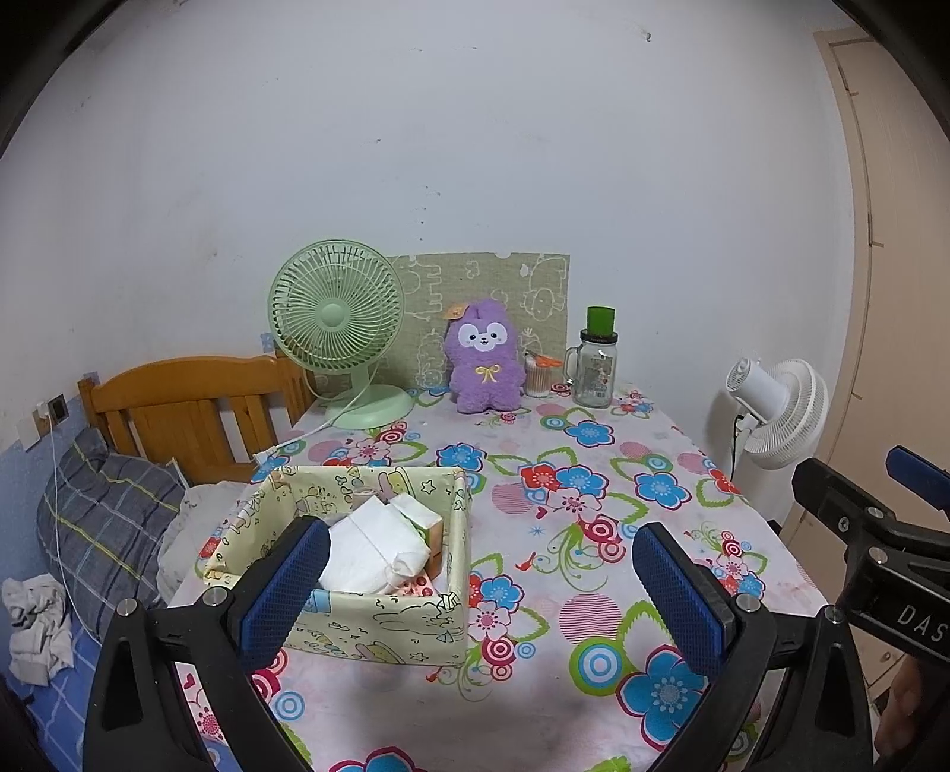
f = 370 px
**Question:** The purple plush toy seen at (x=480, y=341) width?
**Answer:** About 12.3 centimeters across.

**Question:** Depth estimate for the green fan seen at (x=338, y=296), please.
**Answer:** 49.1 centimeters.

**Question:** The purple plush toy seen at (x=480, y=341) and the pale yellow cartoon-print fabric box seen at (x=380, y=628): which one is nearer to the camera?
**Answer:** The pale yellow cartoon-print fabric box.

